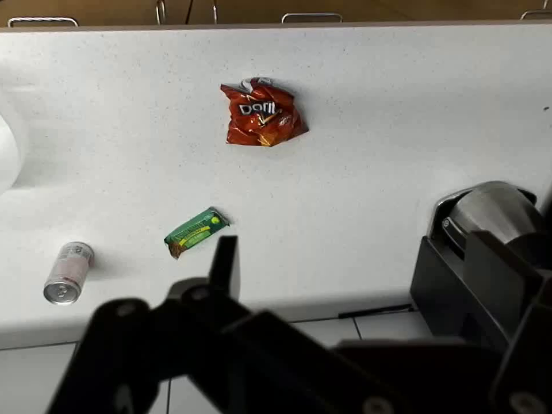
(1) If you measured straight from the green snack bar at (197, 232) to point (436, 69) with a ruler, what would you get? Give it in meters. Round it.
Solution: 0.48
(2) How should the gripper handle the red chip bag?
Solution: It should close gently on the bag to avoid crushing the contents.
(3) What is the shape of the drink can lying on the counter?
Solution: Cylindrical
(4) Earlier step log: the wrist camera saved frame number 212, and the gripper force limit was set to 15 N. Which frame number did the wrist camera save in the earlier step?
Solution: Frame 212
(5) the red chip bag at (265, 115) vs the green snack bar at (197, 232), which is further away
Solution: green snack bar
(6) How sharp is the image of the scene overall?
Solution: Slightly soft and grainy
